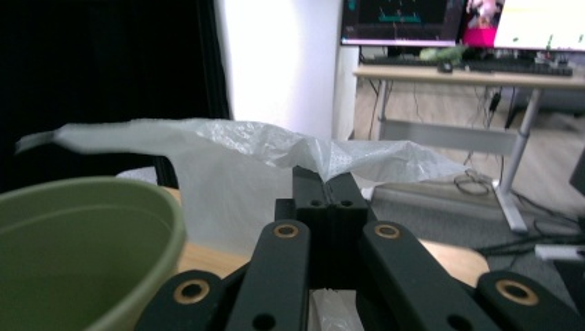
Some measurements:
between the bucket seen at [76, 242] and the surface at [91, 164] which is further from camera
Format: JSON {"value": "surface at [91, 164]"}
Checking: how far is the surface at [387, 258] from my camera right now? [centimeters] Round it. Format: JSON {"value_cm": 6}
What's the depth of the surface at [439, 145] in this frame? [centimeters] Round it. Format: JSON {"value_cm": 177}
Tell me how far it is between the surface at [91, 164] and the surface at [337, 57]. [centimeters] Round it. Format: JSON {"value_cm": 137}
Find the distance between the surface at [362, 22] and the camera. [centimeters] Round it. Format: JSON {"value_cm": 160}
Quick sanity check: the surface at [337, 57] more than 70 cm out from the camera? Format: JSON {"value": true}
